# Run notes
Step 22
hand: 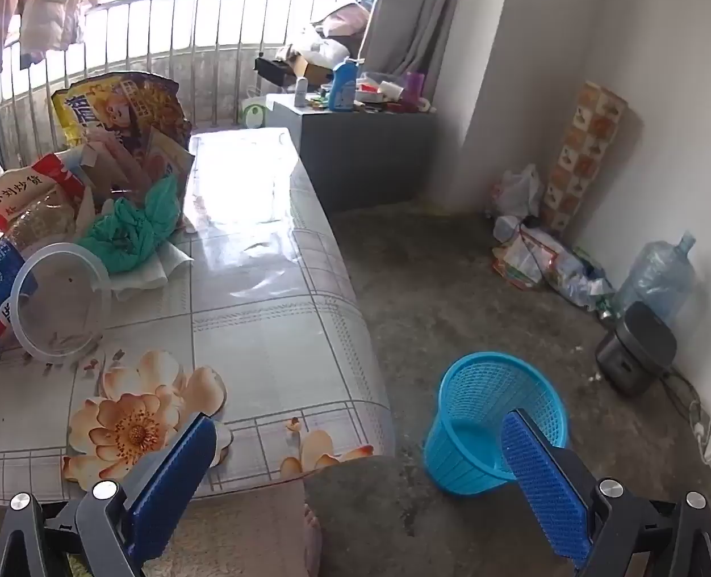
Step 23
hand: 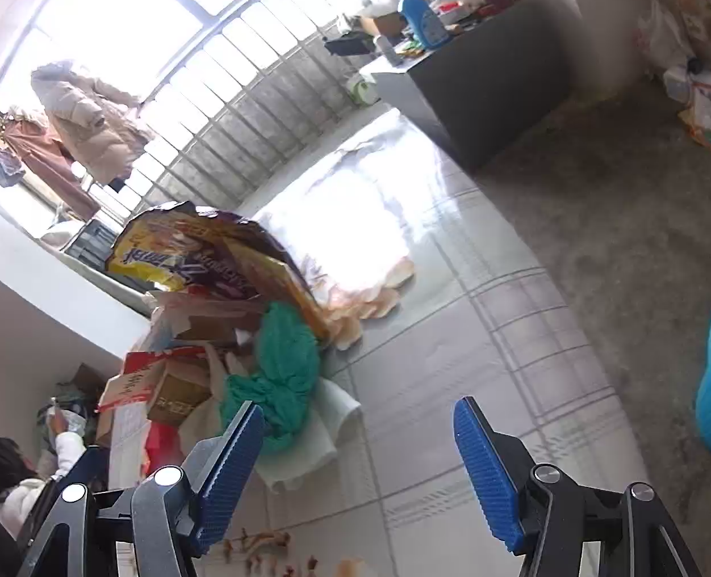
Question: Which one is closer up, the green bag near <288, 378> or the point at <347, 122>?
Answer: The green bag near <288, 378>.

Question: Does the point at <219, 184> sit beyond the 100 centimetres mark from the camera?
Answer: Yep.

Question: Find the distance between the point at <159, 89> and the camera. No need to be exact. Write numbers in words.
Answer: One hundred sixty-three centimetres.

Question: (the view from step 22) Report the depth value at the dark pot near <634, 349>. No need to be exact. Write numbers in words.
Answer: Seventy-four centimetres.

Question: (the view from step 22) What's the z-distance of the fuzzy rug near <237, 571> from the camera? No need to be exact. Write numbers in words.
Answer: Fifteen centimetres.

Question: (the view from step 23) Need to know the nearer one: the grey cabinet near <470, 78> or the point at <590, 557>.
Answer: The point at <590, 557>.

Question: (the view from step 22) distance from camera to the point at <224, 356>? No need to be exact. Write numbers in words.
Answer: Twenty-one centimetres.

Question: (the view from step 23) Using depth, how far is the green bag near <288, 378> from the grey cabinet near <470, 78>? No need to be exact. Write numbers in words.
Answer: Ninety-four centimetres.

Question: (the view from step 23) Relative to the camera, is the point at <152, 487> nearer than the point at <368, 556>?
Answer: Yep.

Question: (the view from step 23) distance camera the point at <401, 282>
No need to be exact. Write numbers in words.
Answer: Twenty-five centimetres.

